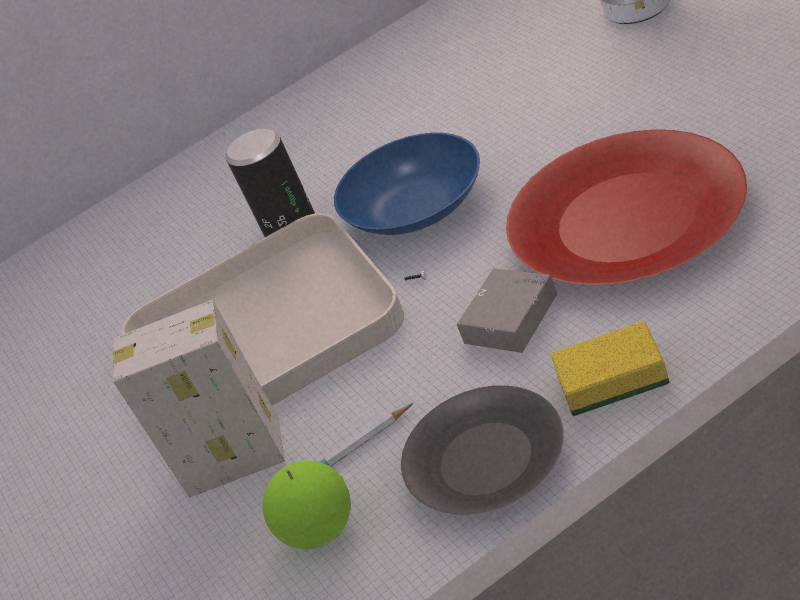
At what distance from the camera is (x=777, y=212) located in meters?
1.25

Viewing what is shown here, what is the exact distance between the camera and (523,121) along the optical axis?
1.52m

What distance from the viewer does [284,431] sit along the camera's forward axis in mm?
1245

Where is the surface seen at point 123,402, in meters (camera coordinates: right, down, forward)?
(-0.295, 0.109, 1.360)

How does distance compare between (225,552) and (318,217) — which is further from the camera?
(318,217)

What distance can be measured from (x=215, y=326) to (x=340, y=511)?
0.20m

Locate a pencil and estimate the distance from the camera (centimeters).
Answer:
(364, 437), 119.1 centimeters

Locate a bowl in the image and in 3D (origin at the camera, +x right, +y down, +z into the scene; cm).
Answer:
[408, 183], at (1.0, -13.6, 148.9)

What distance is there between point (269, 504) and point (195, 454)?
0.422 feet

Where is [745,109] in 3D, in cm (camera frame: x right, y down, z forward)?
(37.8, -20.8, 139.4)

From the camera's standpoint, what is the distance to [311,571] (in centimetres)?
110.1

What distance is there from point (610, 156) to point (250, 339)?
437 millimetres

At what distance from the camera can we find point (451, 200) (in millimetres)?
1436

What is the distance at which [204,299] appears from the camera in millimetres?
1448

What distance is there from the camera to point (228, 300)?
143.2 cm

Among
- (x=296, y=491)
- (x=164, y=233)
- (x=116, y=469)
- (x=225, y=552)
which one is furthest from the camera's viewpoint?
(x=164, y=233)

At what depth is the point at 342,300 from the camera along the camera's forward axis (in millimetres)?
1365

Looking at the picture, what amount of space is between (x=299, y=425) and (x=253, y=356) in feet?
0.42

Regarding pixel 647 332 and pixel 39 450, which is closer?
pixel 647 332
